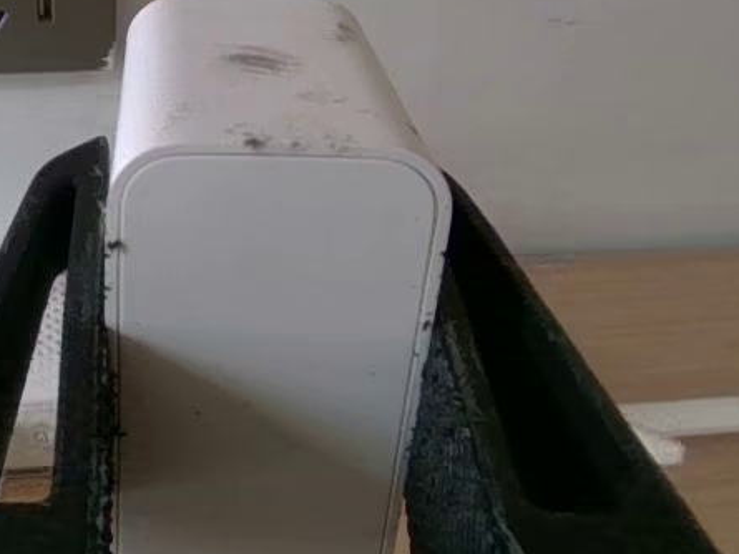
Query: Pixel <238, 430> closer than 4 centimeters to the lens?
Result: No
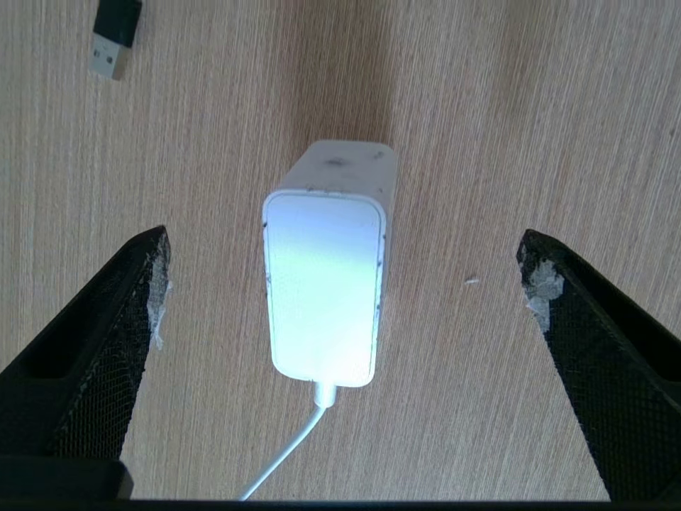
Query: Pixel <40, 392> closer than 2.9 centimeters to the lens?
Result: No
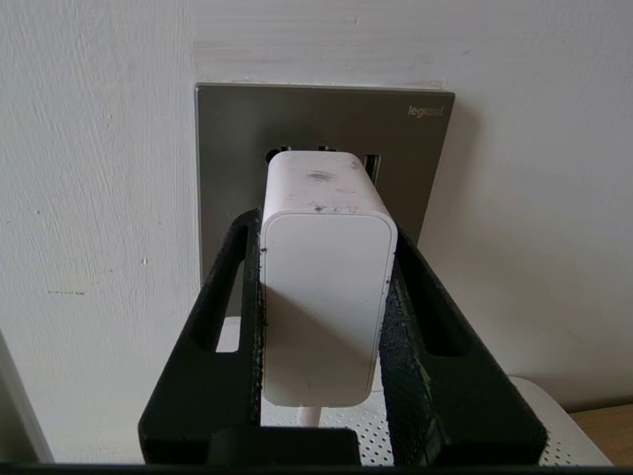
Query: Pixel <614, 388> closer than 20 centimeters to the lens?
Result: No
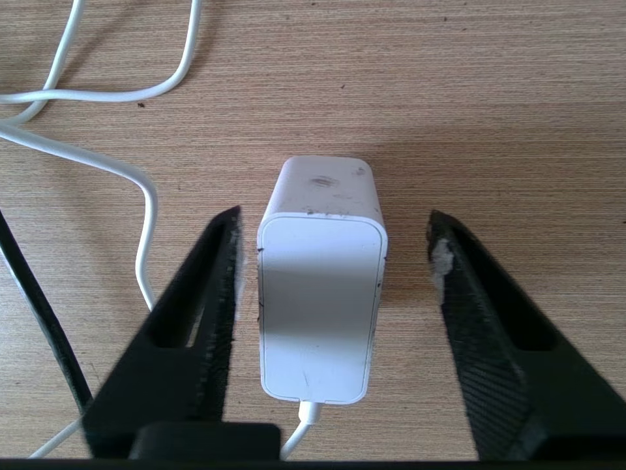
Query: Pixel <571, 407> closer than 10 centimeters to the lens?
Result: Yes
